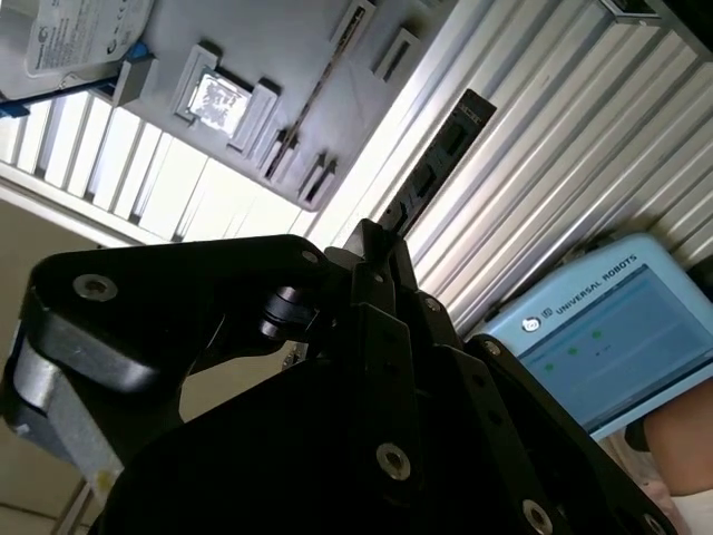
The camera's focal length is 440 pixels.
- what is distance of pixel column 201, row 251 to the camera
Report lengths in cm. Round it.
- 9 centimetres
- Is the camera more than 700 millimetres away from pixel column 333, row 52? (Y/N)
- N
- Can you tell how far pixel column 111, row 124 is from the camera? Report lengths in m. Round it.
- 0.34 metres
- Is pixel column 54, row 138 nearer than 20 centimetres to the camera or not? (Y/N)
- N
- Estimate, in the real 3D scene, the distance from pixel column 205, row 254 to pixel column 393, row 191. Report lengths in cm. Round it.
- 29 centimetres
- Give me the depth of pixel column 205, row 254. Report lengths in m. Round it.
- 0.09 metres
